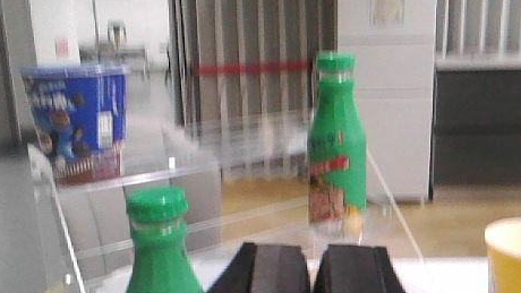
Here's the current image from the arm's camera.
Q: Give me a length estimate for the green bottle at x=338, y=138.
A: 17.9 cm.
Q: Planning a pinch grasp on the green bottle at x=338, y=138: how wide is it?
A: 6.1 cm.
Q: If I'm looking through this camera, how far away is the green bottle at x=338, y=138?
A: 58.2 cm.
